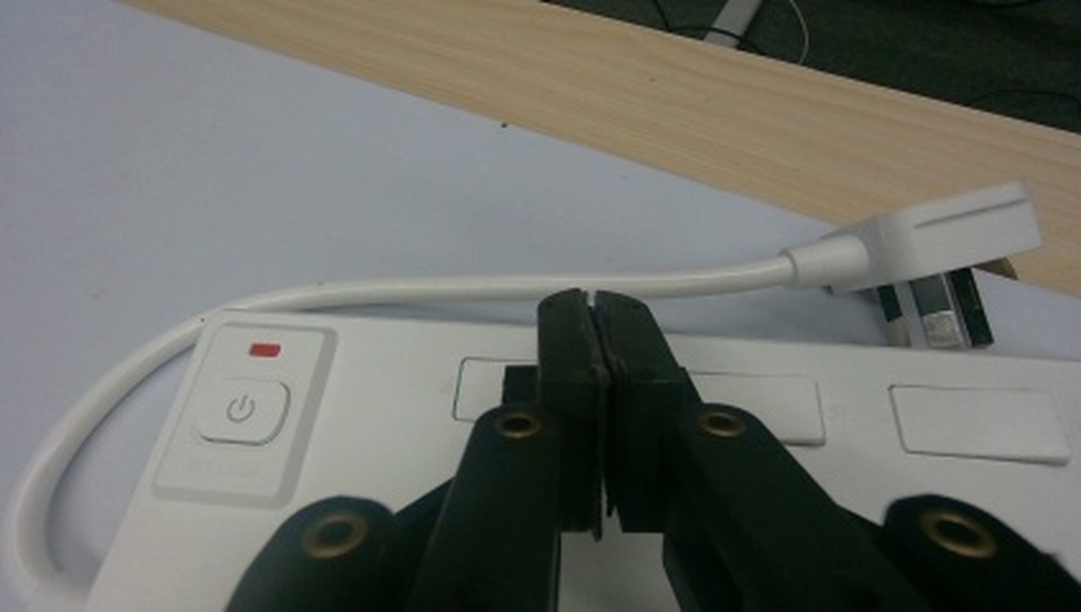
Q: How is the white power strip positioned relative to the camera? Give its x, y, z in inches, where the axes are x right, y down, z forward.
A: (-1.7, 0.8, 4.5)
Q: Report x, y, z in inches for the small red light, relative to the camera, with axes x right, y down, z forward.
A: (-2.4, 0.4, 4.7)
Q: Estimate the offset from the camera to the power button in inches, expressed along x right, y down, z forward.
A: (-2.4, 0.8, 4.5)
